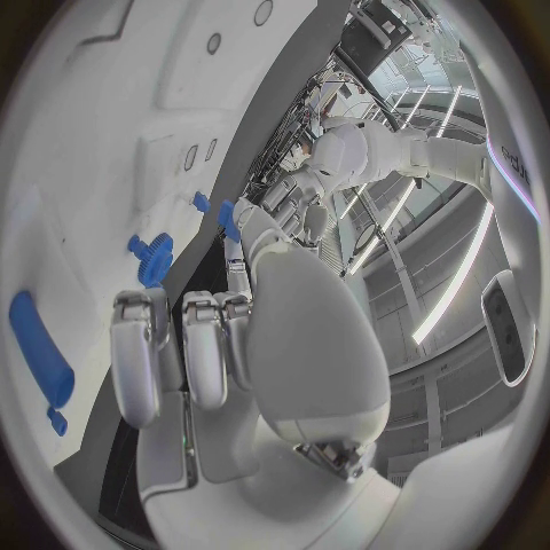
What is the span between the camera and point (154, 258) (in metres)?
0.150

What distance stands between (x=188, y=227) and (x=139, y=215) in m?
0.160

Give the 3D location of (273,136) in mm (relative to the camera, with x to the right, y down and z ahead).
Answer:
(14, -410, 489)

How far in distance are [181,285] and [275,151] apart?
22.18 inches

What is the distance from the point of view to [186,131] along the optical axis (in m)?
0.092

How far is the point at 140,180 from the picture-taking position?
79 mm

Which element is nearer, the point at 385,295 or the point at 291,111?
the point at 291,111

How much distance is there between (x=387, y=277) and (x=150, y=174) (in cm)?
441.1

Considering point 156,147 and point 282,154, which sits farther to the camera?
point 282,154

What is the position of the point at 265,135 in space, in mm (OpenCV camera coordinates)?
(-13, -343, 405)

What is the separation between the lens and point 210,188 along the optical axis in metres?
0.248

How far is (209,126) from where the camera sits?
0.117 m

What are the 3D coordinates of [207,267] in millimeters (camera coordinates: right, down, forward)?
(-458, -42, 1095)

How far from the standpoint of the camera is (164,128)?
0.235 feet

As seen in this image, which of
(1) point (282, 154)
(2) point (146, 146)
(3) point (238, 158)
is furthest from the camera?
(1) point (282, 154)

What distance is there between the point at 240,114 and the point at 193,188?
10.3 cm

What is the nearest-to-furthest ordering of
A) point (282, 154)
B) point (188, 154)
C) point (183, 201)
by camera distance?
point (188, 154)
point (183, 201)
point (282, 154)

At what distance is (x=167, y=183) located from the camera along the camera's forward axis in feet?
0.362

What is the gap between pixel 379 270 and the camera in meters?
3.547

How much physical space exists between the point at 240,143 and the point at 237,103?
0.470 ft

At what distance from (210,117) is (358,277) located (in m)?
4.291

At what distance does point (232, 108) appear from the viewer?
129 millimetres

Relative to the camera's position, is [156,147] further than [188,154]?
No
